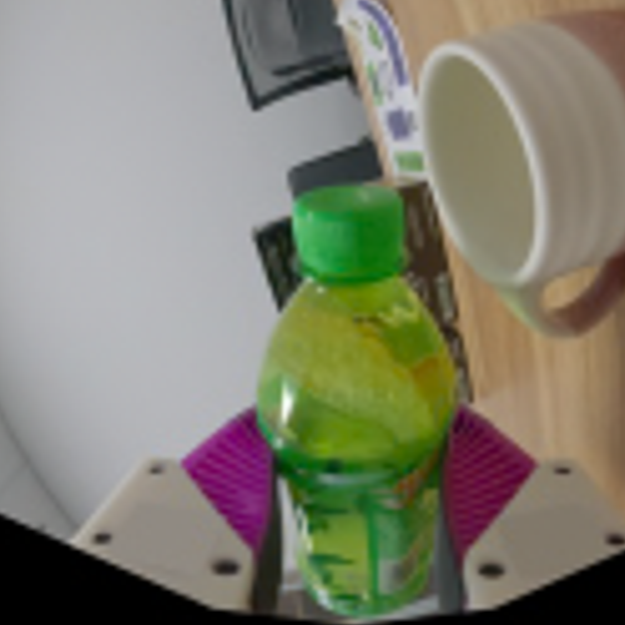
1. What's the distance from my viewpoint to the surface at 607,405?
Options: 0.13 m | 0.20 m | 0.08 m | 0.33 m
0.20 m
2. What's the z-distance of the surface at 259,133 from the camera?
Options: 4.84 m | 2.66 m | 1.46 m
1.46 m
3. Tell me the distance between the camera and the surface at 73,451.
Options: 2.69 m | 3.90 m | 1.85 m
1.85 m
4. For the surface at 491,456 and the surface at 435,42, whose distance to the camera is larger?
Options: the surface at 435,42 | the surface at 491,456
the surface at 435,42
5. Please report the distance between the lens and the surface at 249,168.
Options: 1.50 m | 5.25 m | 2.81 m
1.50 m
